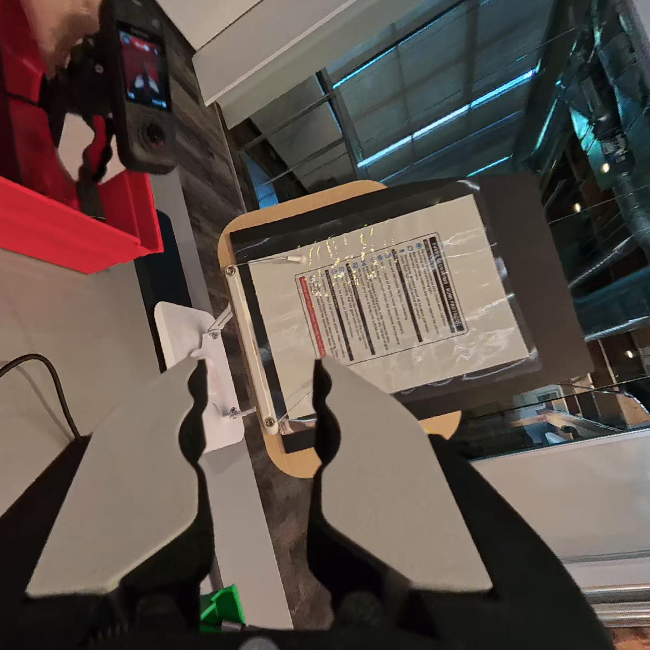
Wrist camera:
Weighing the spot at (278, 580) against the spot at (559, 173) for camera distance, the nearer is the spot at (278, 580).
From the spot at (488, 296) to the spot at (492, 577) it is 48.0 cm.
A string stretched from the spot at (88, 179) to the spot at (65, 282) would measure 11.1 cm.
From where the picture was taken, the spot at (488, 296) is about 51.2 cm away.
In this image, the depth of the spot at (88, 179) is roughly 41.9 cm.
